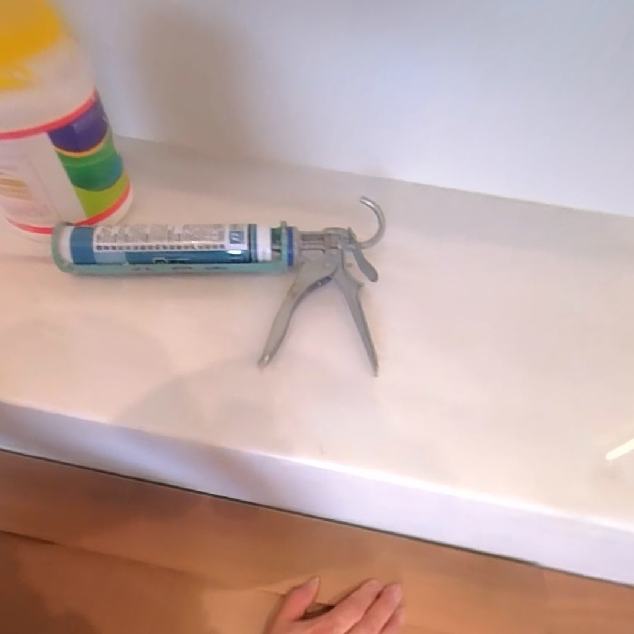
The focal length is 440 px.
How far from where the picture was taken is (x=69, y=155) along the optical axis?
16.82 inches

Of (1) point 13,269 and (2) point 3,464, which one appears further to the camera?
(2) point 3,464

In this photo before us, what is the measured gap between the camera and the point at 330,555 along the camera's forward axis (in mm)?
506

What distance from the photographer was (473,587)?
0.494 metres

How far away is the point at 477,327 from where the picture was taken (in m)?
0.495

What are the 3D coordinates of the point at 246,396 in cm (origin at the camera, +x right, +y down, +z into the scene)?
(-6.5, 7.4, 40.7)

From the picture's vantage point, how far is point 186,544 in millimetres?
506

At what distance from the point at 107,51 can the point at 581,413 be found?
2.067 ft

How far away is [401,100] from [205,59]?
0.199 meters

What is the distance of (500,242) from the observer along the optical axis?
551mm

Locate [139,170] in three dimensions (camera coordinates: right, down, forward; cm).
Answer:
(-23.1, -19.0, 57.0)

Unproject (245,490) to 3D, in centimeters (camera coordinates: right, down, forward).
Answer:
(-8.2, 19.7, 49.9)

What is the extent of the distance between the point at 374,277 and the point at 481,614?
38.8 cm

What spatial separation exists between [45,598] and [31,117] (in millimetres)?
494

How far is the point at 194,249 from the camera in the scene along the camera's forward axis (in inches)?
17.98

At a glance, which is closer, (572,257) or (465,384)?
(465,384)

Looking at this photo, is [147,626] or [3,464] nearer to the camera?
[147,626]

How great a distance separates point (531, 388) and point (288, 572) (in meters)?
0.335

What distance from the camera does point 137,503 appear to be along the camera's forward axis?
52.2 cm

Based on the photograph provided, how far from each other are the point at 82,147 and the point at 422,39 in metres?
0.334

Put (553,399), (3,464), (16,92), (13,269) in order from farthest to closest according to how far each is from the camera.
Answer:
1. (3,464)
2. (13,269)
3. (553,399)
4. (16,92)

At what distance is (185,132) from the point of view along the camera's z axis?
607 millimetres

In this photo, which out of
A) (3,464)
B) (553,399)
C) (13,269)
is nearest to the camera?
(553,399)
